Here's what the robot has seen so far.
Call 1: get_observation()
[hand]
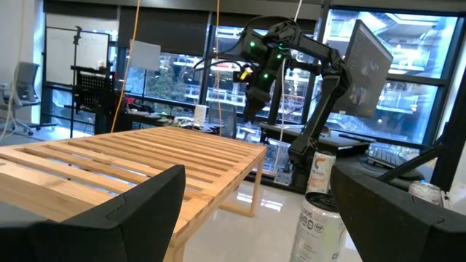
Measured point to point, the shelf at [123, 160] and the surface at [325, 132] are 1.19 m apart.
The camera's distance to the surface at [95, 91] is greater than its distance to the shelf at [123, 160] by 2.14 m.
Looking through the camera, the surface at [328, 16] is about 3.12 m away.
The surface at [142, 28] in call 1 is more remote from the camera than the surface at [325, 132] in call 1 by 2.23 m.
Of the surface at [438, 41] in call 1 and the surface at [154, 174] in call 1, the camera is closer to the surface at [154, 174] in call 1.
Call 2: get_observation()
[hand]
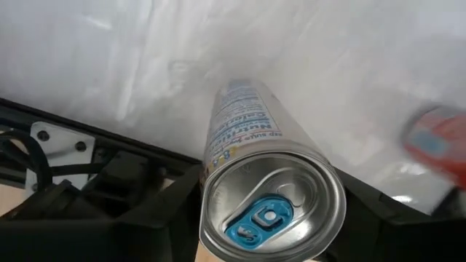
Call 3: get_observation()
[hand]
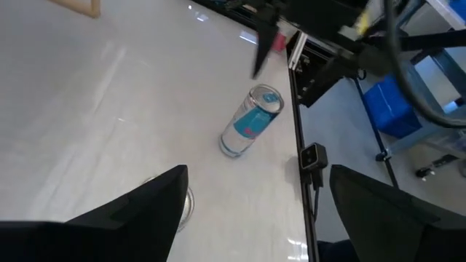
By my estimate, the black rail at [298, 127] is 0.55 m from the camera.
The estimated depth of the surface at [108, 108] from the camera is 0.37 m.
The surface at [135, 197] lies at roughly 0.07 m from the camera.
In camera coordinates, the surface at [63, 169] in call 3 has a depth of 0.30 m.
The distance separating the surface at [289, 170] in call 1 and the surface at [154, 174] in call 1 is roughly 0.72 m.
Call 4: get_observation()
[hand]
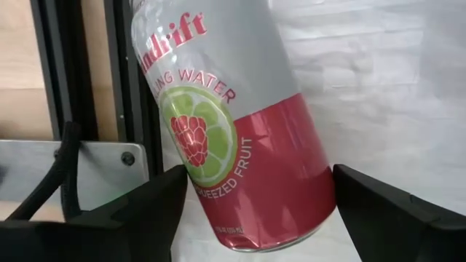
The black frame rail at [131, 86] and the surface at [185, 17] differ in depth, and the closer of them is the surface at [185, 17].
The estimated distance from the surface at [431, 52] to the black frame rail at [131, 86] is 0.17 m.
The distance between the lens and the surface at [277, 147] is 0.08 m.
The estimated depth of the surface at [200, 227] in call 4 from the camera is 0.18 m.
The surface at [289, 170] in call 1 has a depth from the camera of 0.91 m.
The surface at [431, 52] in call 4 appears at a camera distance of 0.12 m.
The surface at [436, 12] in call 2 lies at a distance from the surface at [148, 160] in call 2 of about 0.29 m.
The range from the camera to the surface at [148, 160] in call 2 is 0.21 m.
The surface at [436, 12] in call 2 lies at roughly 0.21 m from the camera.
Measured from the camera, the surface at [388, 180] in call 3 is 2.10 m away.
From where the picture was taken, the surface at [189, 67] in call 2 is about 0.21 m away.
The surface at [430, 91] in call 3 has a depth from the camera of 2.49 m.
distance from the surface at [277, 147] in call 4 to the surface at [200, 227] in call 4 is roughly 0.13 m
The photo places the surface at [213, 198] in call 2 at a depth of 0.08 m.
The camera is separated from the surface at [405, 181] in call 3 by 2.17 m.
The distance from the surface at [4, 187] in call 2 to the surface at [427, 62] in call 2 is 0.42 m.
